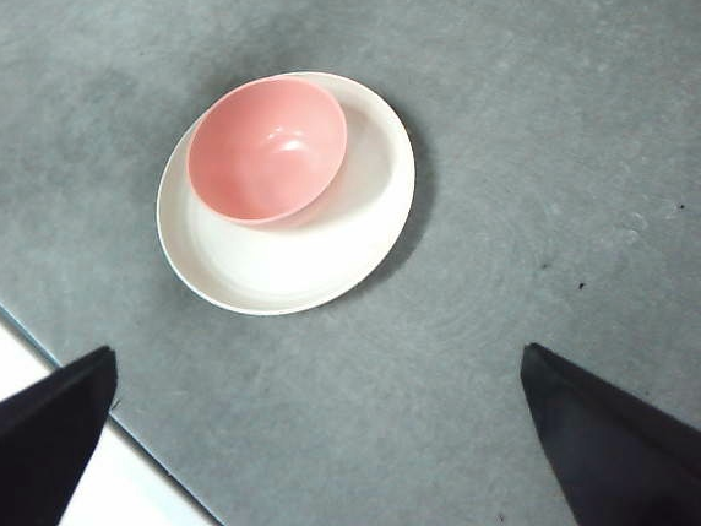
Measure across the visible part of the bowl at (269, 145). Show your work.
Real span: about 11.8 cm
Edges: (209, 206), (325, 90)
Apparent span = sqrt((325 - 209)^2 + (206 - 90)^2) = 164 px
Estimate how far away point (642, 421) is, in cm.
8.6
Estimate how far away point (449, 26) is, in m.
0.463
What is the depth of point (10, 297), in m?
0.465
